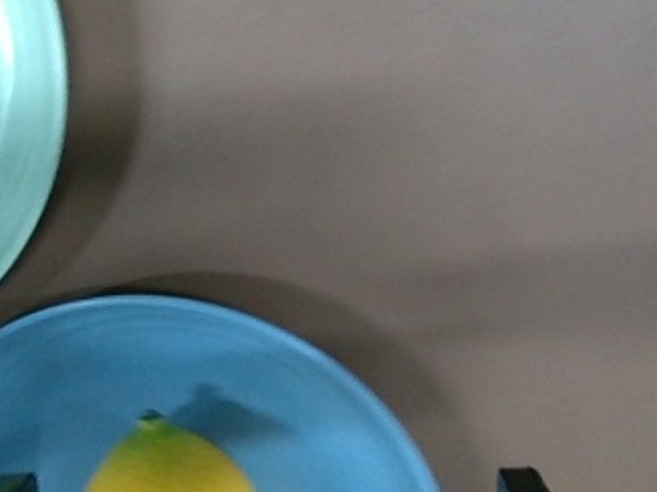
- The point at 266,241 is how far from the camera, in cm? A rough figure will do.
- 26 centimetres
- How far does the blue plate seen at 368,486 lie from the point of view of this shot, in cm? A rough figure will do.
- 26 centimetres
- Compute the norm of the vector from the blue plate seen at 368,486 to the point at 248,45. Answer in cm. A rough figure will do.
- 15 centimetres
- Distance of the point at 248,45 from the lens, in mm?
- 239 millimetres
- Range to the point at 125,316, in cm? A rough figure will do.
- 25 centimetres
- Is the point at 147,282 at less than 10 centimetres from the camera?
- no
